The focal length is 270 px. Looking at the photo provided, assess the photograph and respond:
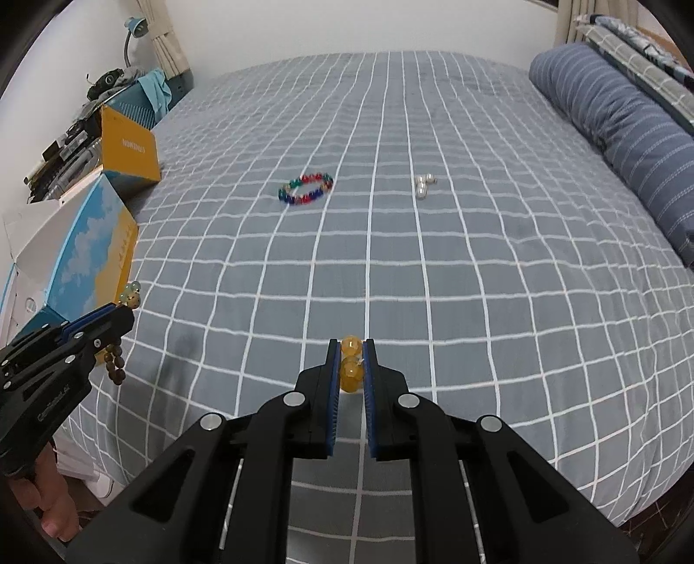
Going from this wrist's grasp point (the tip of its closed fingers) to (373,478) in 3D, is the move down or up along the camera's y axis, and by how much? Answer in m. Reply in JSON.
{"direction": "down", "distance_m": 0.089}

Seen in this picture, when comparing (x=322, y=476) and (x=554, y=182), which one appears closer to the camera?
(x=322, y=476)

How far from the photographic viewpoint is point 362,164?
345 millimetres

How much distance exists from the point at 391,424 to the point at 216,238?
286 millimetres

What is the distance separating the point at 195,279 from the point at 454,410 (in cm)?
27.0

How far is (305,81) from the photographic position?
671 millimetres

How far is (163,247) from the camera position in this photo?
282mm

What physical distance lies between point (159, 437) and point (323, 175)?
34.9 cm

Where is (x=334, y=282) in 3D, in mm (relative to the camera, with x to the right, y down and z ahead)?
(-17, 0, 228)

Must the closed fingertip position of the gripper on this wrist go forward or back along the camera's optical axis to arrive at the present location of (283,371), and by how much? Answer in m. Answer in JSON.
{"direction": "forward", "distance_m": 0.061}

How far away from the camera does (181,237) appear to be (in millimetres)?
288

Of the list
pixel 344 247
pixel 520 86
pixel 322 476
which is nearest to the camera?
pixel 322 476

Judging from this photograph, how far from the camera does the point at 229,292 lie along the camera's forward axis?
236 millimetres

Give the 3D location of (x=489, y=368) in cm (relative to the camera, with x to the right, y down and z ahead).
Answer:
(10.1, 6.4, 17.5)

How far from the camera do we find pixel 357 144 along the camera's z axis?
1.279 ft

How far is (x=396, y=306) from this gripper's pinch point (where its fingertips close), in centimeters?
8.9

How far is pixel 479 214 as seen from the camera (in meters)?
0.265

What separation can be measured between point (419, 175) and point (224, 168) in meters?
0.317

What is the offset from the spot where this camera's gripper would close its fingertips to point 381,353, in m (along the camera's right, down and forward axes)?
(0.019, 0.016, 0.061)

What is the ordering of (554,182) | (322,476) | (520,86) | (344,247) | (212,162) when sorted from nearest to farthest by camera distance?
(322,476) < (344,247) < (554,182) < (212,162) < (520,86)

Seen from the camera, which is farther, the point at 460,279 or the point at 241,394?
the point at 460,279

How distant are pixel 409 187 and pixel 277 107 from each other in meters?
0.512

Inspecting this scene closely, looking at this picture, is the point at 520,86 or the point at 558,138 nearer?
the point at 558,138

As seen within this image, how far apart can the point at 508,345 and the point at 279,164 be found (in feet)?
1.235

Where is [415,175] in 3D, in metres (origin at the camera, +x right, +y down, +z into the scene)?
(0.080, -0.138, 0.319)

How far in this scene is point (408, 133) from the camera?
1.353 ft

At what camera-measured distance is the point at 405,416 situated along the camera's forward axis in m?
0.069
